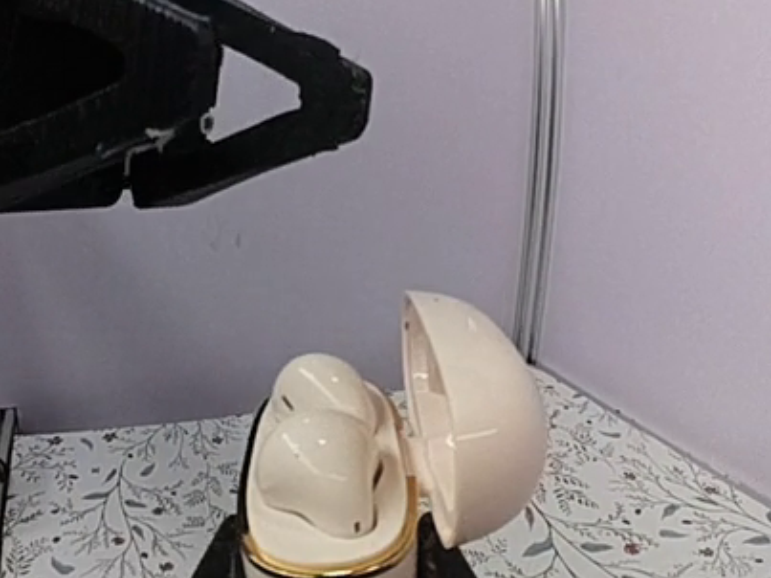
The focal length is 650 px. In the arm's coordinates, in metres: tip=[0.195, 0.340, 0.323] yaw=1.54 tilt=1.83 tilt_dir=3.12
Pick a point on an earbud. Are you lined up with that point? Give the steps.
Earbud: pixel (314, 469)
Where the gripper would land if lowered straight down: (332, 541)
Offset right in the image ≈ -0.002 m
Offset up in the image ≈ -0.021 m (as if seen from straight overhead; perspective puts the point's pixel above the landing spot)
Image right, in the arm's axes = (cos(yaw), sin(yaw)) = (cos(1.54), sin(1.54)) = (0.031, 1.000)
Image up, in the arm's axes = (-sin(yaw), cos(yaw)) = (-1.000, 0.031)
Move = offset right × image right + offset up × image up = -0.002 × (0.031, 1.000) + (-0.021) × (-1.000, 0.031) = (0.021, -0.003) m
New position = tip + move = (0.195, 0.340) + (0.021, -0.003) = (0.216, 0.337) m
Length of the move = √(0.021² + (-0.003)²) = 0.021 m
Lined up (within 0.02 m)? 0.021 ≥ 0.02, so no
